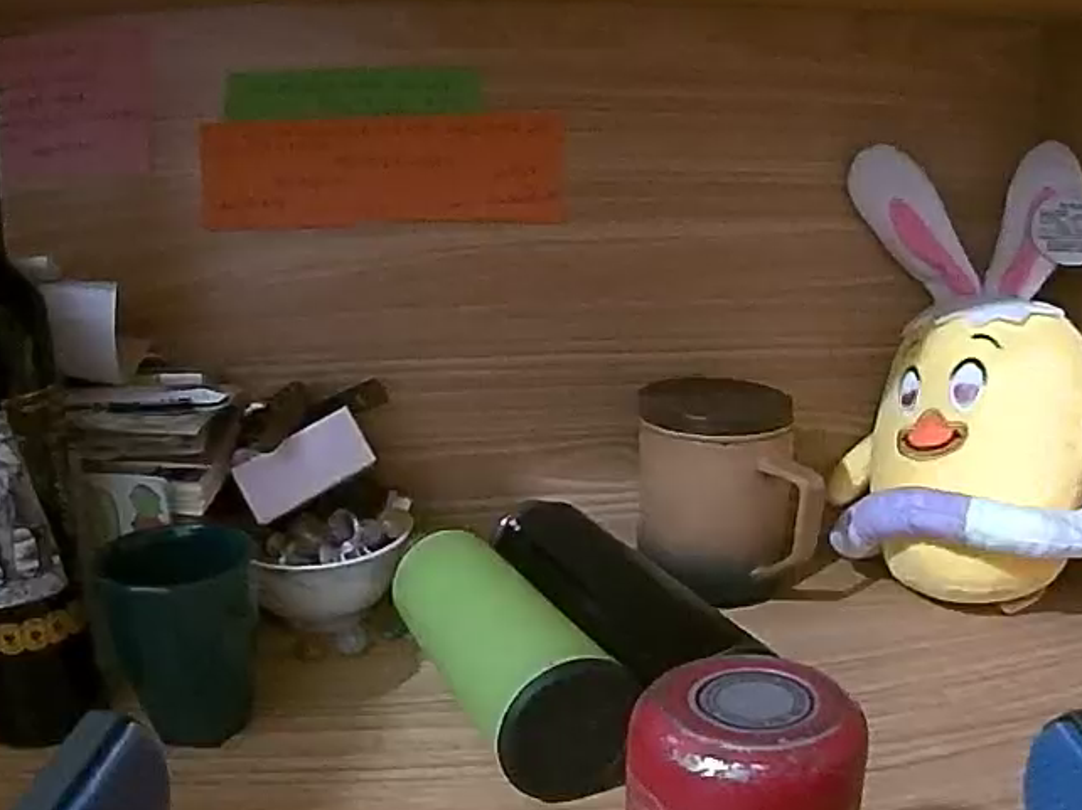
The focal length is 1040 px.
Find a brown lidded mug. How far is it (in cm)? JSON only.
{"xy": [722, 485], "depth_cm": 56.5}
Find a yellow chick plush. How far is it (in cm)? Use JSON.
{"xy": [996, 468], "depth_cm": 53.0}
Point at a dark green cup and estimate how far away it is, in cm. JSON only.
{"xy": [179, 628], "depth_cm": 40.6}
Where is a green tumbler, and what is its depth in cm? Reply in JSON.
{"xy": [524, 662], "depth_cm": 40.9}
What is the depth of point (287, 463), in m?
0.531
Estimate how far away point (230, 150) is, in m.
0.550
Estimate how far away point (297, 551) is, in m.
0.525
